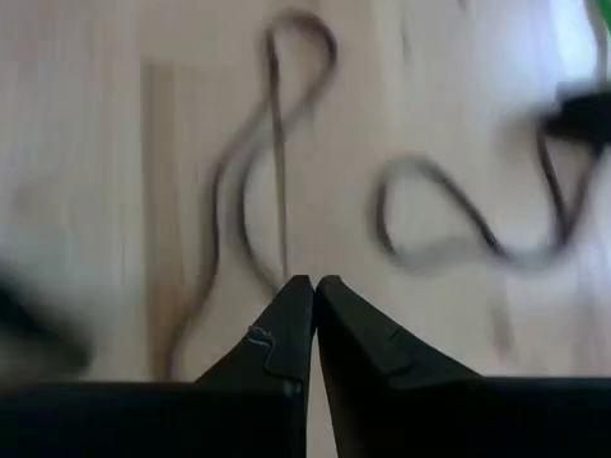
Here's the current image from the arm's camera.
Does pixel (372, 183) or pixel (148, 192) sit farther from the camera?
pixel (372, 183)
Relative to the camera, is pixel (154, 126) nearer than pixel (447, 277)? Write 1 for yes and 0 for no.
1
Estimate the true distance between pixel (447, 277) and pixel (357, 249). Measure in centimetres. Digits only.
3.7
Range to pixel (357, 249)? Measure in centimetres. Digits only.
14.5
Range to pixel (541, 304)? Measure in centimetres. Digits only.
16.5
How far is it from pixel (148, 192) over to pixel (541, 304)? Measure in centimetres. Digits only.
15.1
Find the distance between pixel (427, 205) and the camera. Measure in centimetres. Digits only.
15.6
